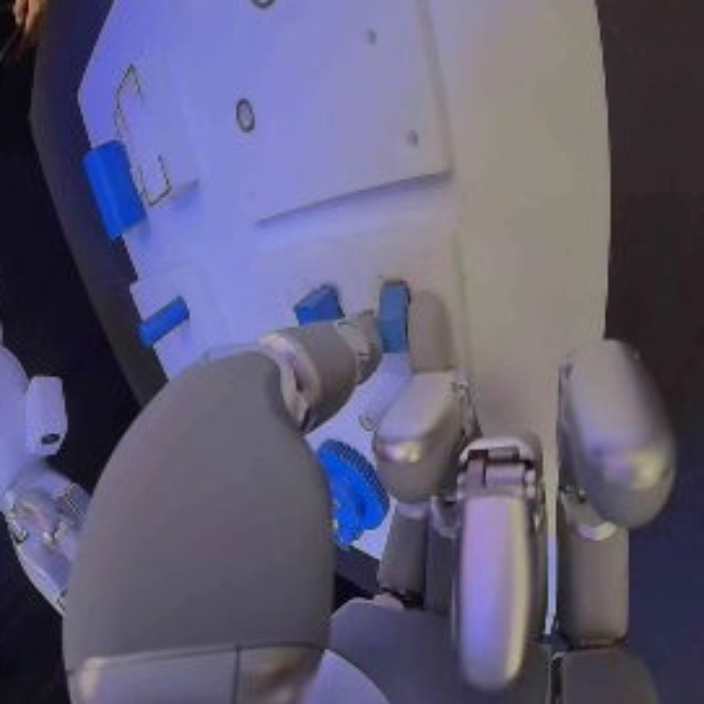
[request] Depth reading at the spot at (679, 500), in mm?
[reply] 108 millimeters
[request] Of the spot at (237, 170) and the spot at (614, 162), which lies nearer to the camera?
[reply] the spot at (614, 162)
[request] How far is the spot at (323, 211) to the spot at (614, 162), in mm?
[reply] 114 millimeters
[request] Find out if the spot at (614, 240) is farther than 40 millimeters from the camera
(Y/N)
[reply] Y
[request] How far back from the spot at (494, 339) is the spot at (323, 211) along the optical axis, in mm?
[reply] 23 millimeters
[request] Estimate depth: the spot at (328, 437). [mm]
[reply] 238 millimeters
